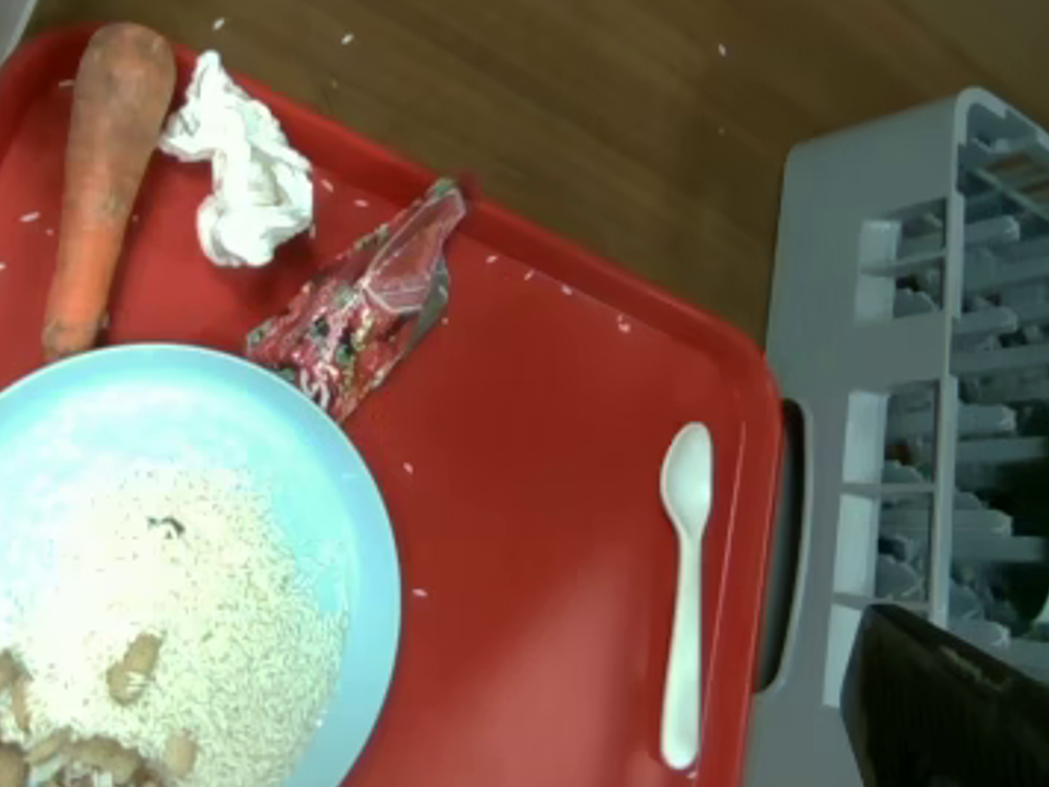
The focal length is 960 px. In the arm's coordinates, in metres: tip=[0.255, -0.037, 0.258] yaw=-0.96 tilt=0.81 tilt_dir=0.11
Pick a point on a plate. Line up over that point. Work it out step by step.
Plate: at (137, 402)
Going straight down, the gripper lands at: (30, 573)
Gap right in the image ~ 0.032 m
Gap up in the image ~ 0.062 m
Image right, in the arm's axes = (cos(yaw), sin(yaw)) = (cos(-0.96), sin(-0.96)) = (0.574, -0.819)
Image up, in the arm's axes = (-sin(yaw), cos(yaw)) = (0.819, 0.574)
Move = gap right * image right + gap up * image up = 0.032 * (0.574, -0.819) + 0.062 * (0.819, 0.574) = (0.069, 0.009) m
New position = tip + move = (0.255, -0.037) + (0.069, 0.009) = (0.324, -0.028) m
Length of the move = sqrt(0.069**2 + 0.009**2) = 0.070 m
Lined up before moving (within 0.02 m)? 0.070 >= 0.02, so no
